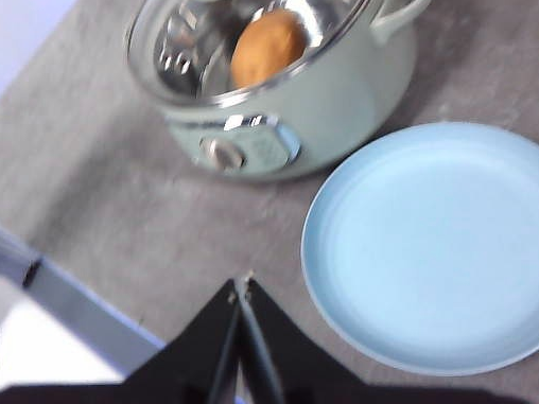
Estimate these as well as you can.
which direction should the robot hand go, and how much, to face the pale green steamer at pixel x=317, y=94 straight on
I need it in cm.
Answer:
5.9 centimeters right and 1.5 centimeters up
If the end effector travels 19 centimeters straight along where it's pointed, does it stop short of the pale green steamer at pixel x=317, y=94?
Answer:
yep
